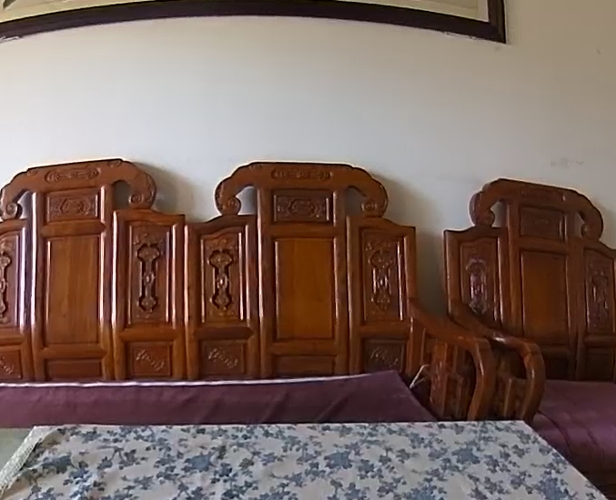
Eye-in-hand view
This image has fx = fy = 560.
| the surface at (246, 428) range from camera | 98.9 cm |
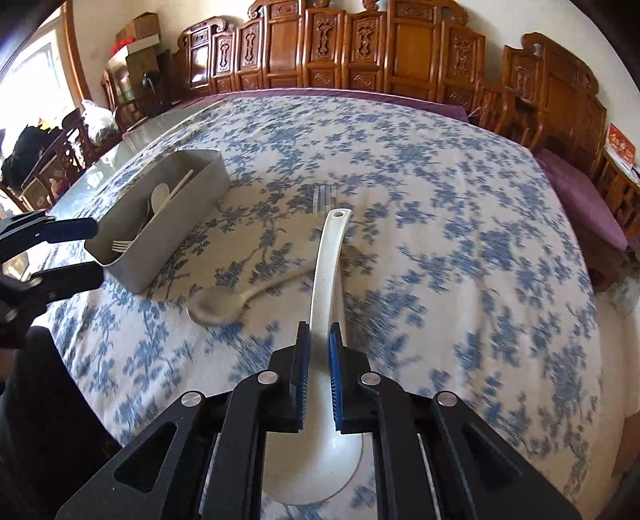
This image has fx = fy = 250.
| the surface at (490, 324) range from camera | 18.2 cm |
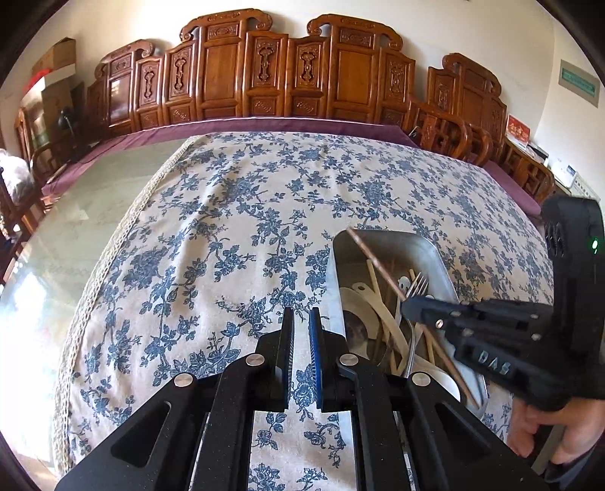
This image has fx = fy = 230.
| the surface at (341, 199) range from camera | 36.3 cm |
